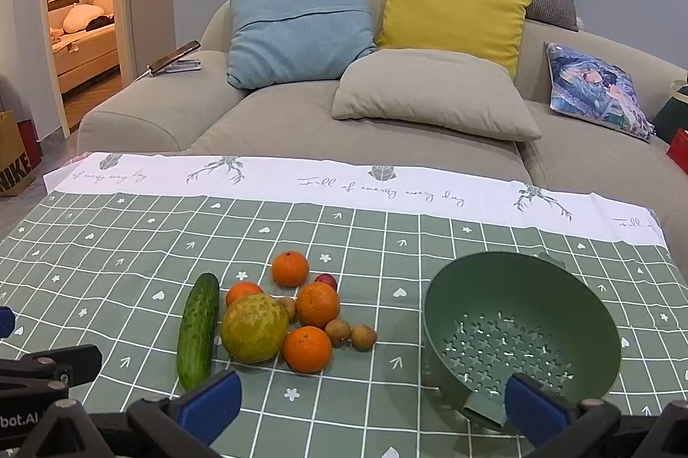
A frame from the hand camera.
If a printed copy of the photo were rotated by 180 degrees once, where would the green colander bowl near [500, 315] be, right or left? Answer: left
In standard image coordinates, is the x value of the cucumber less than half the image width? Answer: yes
